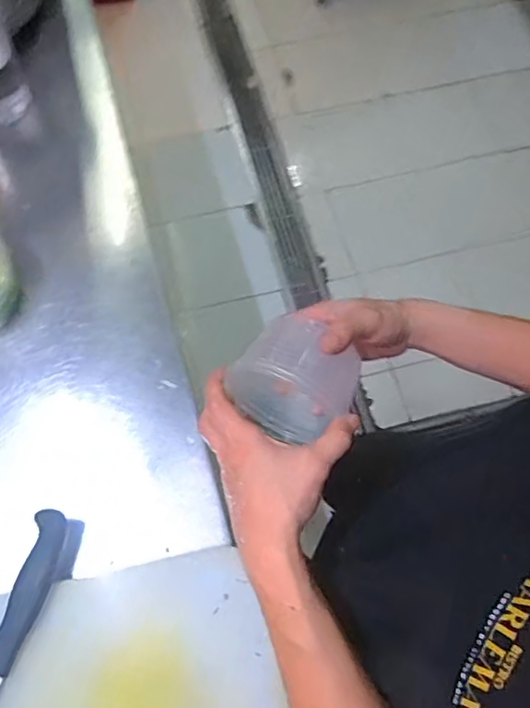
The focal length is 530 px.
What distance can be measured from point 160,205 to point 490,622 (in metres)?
1.438

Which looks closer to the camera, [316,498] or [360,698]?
[360,698]

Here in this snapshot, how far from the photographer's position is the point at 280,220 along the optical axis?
1.590 m

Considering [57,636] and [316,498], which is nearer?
[316,498]

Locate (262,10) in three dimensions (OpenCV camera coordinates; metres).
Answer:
(-0.025, -1.079, 1.695)

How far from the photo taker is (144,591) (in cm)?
48.1

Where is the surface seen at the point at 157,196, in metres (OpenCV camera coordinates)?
(-0.321, -0.451, 1.499)

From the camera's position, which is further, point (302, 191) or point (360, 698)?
point (302, 191)

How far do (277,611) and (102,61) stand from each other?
0.684 metres

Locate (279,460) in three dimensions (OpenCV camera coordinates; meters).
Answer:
(0.007, 0.079, 0.395)

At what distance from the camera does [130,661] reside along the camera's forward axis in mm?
454

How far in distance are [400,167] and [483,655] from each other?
164.2 centimetres

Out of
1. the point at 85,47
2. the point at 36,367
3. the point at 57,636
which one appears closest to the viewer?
the point at 57,636

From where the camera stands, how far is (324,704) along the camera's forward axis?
33.5cm

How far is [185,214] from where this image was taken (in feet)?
4.977

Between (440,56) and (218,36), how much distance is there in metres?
0.735

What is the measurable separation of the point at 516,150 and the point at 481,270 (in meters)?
0.413

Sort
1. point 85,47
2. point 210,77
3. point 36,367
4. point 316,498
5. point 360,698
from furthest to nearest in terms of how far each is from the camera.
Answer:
point 210,77 > point 85,47 > point 36,367 > point 316,498 > point 360,698

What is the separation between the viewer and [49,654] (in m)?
0.450

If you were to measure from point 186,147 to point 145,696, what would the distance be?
1463 millimetres

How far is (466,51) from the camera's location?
5.949 feet

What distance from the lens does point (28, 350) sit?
0.564m

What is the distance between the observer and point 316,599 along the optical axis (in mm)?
362
